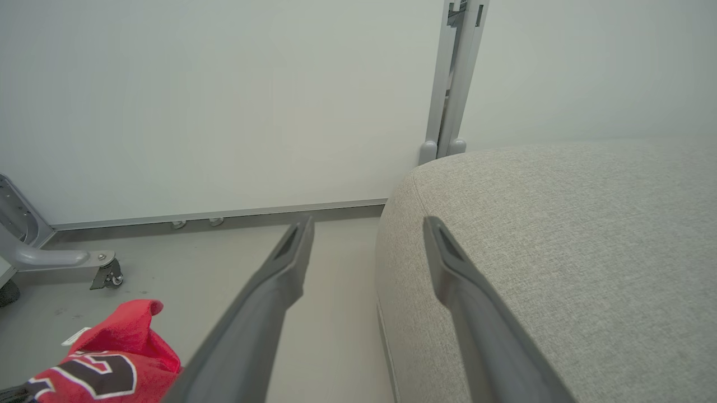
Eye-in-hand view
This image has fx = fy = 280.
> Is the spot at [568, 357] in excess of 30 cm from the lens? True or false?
False
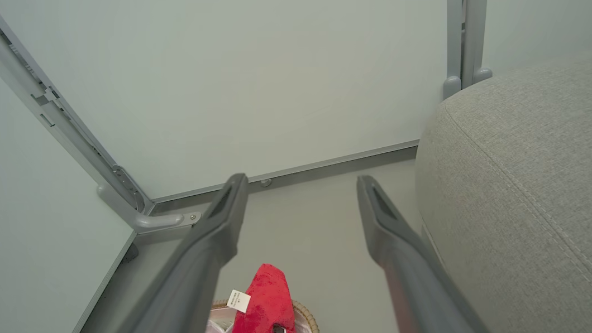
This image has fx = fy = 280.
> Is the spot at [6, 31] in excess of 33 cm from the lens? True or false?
True
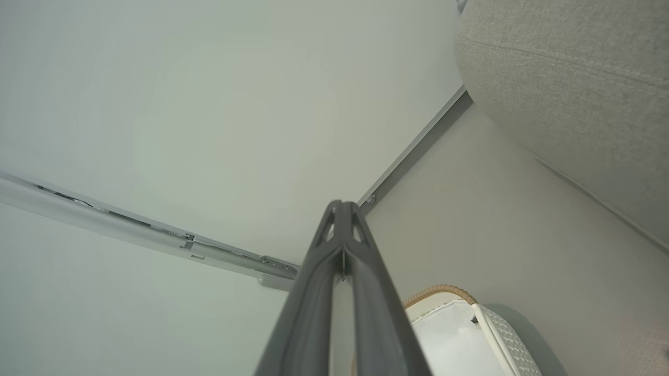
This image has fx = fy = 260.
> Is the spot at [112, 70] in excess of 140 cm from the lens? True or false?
False
